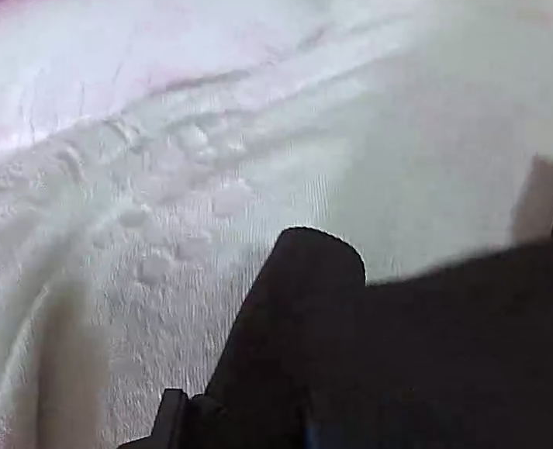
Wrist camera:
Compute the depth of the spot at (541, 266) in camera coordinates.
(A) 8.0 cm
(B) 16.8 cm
B
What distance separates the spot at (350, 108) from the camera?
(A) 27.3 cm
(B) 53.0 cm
A
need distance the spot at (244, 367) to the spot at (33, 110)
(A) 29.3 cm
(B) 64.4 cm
A
